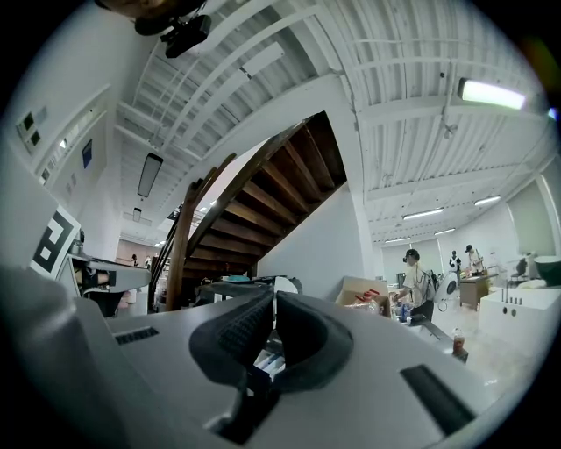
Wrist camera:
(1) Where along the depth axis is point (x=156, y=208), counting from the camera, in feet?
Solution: 8.8 ft.
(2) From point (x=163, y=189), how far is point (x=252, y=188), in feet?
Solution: 7.0 ft.
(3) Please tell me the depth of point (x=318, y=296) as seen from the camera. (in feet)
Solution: 5.5 ft.
